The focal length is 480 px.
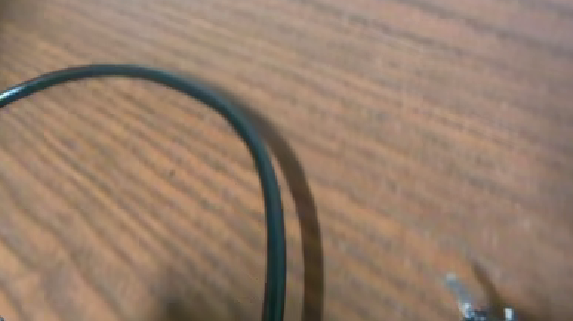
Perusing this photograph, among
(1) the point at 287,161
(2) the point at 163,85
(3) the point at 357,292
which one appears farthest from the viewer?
(2) the point at 163,85

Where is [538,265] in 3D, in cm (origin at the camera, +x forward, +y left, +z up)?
(10.6, -5.2, -2.2)

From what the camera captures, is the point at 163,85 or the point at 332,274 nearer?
the point at 332,274

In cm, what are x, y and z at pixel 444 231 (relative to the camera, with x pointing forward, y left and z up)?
(11.4, -3.6, -1.6)

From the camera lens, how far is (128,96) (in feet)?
0.54

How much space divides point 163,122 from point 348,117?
0.06 metres

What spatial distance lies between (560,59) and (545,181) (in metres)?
0.04

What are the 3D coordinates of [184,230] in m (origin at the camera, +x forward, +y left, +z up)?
(0.130, 0.028, -0.019)

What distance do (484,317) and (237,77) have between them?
10.0cm

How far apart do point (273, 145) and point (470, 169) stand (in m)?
0.05

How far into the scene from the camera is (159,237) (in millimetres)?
130

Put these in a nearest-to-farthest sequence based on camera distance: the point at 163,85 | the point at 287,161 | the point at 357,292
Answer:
the point at 357,292 < the point at 287,161 < the point at 163,85

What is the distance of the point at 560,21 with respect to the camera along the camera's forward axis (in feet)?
0.46

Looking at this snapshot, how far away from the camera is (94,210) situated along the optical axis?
0.14 metres

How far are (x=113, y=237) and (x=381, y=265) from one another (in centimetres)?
7.4

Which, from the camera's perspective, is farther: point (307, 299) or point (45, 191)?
point (45, 191)

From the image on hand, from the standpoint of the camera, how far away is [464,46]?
14.3 centimetres

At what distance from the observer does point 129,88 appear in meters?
0.17

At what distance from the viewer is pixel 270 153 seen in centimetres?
13.8

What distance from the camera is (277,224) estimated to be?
12.2 centimetres

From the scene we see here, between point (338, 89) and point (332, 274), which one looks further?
point (338, 89)

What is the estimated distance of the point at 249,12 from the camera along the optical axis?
0.17 meters

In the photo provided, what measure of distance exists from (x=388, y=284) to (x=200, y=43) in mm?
108
